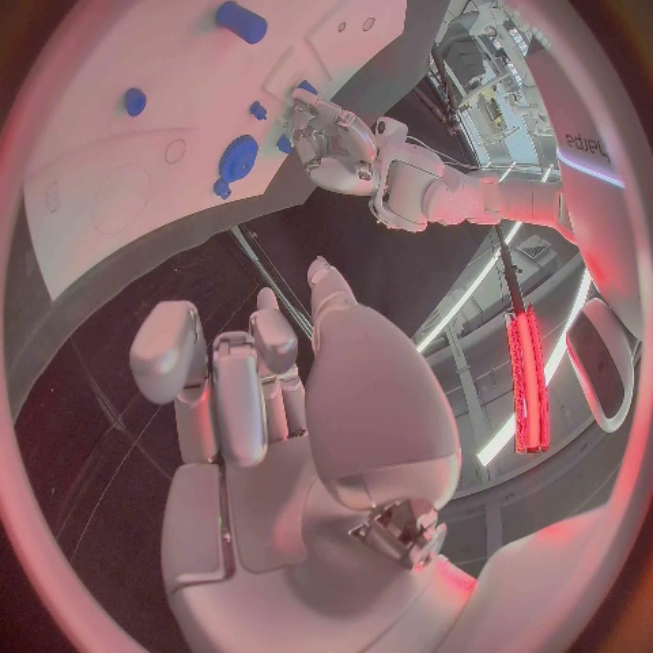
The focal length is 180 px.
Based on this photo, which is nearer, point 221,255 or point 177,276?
point 177,276

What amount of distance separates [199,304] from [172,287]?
5.06 inches

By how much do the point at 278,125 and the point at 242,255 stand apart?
25.84 inches

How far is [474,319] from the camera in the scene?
2.751m

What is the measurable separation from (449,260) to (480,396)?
1970mm

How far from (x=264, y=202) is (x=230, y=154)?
26.3cm

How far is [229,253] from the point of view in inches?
29.93

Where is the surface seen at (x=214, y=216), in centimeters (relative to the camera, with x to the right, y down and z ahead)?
(-19.0, -15.6, 27.4)

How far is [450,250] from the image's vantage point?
119.7 cm

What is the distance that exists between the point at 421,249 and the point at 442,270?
0.859 ft

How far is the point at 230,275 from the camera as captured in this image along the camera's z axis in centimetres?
78.0

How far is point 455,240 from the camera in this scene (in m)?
1.168

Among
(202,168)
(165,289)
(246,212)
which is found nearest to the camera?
(202,168)

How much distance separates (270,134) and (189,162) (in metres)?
0.134

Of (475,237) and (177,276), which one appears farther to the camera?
(475,237)

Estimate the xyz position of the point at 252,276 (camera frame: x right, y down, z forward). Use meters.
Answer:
(-0.344, -0.199, 0.874)

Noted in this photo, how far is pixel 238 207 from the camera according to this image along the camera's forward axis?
32.9 cm

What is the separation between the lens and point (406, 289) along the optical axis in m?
1.263

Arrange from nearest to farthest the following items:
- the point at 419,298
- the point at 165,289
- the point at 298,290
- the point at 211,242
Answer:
the point at 165,289 < the point at 211,242 < the point at 298,290 < the point at 419,298

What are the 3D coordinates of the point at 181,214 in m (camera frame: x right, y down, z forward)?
(-0.189, -0.122, 0.190)

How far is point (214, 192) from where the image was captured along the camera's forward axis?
21.9 cm

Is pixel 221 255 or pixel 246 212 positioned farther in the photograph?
pixel 221 255

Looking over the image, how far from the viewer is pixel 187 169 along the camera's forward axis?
0.141 metres
